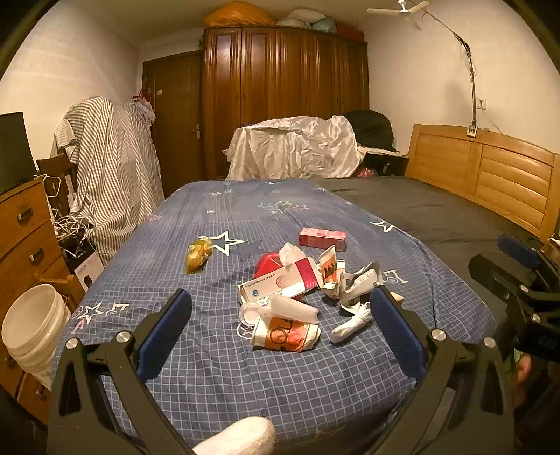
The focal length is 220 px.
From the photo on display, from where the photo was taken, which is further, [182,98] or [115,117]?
[182,98]

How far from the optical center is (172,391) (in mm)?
194

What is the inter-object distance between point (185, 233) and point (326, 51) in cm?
249.6

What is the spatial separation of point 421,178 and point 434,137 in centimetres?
37.8

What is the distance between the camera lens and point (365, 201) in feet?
3.297

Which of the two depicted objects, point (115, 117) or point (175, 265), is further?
point (115, 117)

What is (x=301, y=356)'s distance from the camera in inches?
10.26

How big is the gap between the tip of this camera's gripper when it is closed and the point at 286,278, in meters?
0.221

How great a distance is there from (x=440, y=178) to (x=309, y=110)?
1.479 metres

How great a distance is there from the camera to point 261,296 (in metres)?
0.347

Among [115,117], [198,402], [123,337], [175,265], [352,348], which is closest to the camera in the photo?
[123,337]

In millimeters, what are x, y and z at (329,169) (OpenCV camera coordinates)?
(392, -526, 1694)

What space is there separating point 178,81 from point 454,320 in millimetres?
3122

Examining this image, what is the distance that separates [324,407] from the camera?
0.187 m

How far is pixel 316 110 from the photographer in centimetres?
203.2

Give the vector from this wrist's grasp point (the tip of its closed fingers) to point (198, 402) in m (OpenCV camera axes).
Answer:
(-0.101, 0.171, 0.056)

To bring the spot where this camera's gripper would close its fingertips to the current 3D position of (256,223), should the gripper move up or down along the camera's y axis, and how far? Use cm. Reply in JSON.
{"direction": "up", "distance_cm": 6.7}

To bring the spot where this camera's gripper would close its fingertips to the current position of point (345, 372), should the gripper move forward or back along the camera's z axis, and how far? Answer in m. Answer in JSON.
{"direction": "forward", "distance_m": 0.099}

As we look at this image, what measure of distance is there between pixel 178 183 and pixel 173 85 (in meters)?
1.330

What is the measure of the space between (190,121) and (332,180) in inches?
76.65

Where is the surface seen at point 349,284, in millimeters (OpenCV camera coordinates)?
(116, 87, 350)

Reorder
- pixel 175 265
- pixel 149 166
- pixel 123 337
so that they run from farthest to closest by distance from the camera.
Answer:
pixel 149 166 → pixel 175 265 → pixel 123 337

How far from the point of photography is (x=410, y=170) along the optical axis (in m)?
1.605

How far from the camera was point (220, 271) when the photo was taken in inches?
18.08

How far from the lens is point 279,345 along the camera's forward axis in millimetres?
272

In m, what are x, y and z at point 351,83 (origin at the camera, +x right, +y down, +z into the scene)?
(0.806, -1.747, 1.968)
